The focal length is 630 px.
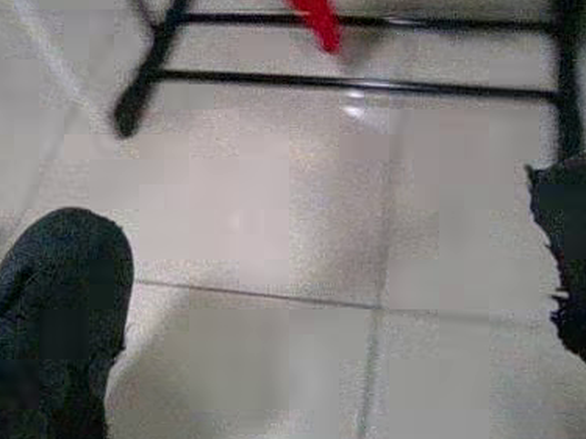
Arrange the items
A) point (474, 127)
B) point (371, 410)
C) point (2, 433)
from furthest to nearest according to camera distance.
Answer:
1. point (474, 127)
2. point (371, 410)
3. point (2, 433)

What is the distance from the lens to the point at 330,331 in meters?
0.76

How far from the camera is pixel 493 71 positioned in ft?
3.07

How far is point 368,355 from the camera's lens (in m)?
0.74

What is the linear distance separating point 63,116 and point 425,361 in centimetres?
64.2

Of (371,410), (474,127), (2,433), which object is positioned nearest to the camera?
(2,433)

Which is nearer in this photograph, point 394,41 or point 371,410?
point 371,410

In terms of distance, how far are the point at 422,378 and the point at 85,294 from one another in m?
0.68

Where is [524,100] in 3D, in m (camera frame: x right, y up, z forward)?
(0.331, 0.170, 0.898)

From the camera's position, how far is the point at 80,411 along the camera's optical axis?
78 millimetres

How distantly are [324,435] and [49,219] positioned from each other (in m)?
0.66

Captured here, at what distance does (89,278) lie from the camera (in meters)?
0.09

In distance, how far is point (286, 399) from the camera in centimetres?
72.1

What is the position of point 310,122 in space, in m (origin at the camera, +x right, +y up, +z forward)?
(0.025, 0.141, 0.915)

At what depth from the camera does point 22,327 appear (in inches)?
2.74

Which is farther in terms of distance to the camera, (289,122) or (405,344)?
(289,122)

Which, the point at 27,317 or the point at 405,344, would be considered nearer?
the point at 27,317

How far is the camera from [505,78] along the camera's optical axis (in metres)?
0.92

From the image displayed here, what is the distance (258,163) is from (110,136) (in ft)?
0.77

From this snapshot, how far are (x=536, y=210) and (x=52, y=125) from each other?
95.4cm

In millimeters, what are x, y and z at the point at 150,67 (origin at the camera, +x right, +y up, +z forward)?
(-226, 241, 991)

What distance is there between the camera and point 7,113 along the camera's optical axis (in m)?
0.98

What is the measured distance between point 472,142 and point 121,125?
1.677 ft
